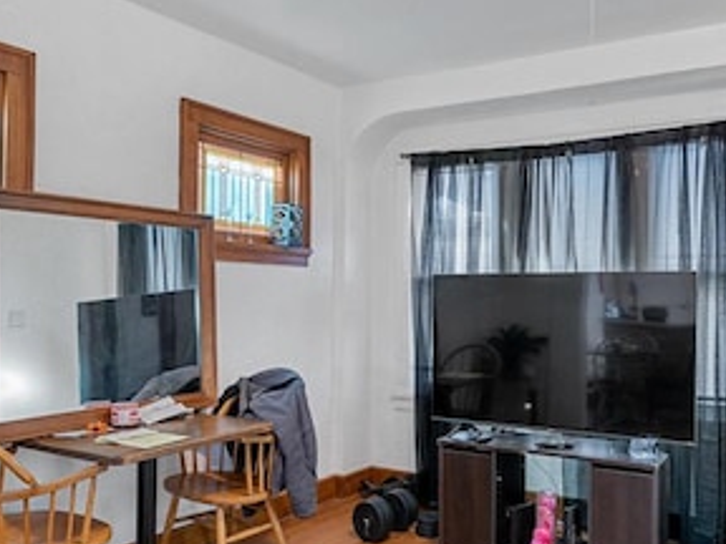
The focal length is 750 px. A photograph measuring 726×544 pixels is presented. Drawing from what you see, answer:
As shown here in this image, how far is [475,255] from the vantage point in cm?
439

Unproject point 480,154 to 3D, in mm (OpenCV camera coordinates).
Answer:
(705, -681, 4395)

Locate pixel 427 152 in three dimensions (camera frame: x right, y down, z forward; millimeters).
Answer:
(417, -730, 4655)

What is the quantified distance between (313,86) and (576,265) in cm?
189

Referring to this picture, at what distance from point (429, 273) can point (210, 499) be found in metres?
1.94

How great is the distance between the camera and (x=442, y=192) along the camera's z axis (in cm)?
453

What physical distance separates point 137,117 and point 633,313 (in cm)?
245

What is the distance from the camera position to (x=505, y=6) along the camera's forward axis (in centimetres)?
337

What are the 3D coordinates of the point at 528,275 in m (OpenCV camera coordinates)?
(0.83, 0.02, 3.68)

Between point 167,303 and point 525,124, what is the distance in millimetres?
2247

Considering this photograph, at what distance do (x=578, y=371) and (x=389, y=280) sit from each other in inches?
66.2

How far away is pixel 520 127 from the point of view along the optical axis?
4.39m

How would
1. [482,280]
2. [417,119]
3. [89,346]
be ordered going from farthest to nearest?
[417,119]
[482,280]
[89,346]

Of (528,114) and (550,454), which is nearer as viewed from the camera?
(550,454)

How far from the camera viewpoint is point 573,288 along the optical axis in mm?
3536

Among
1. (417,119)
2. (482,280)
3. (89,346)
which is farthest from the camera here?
(417,119)

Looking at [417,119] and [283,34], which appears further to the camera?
[417,119]

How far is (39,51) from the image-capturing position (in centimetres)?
324

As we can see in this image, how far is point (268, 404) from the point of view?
343 cm

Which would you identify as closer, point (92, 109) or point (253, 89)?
point (92, 109)

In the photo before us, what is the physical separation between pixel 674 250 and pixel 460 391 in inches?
52.5

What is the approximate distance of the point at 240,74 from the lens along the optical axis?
4.13 metres

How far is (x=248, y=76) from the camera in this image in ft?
13.7
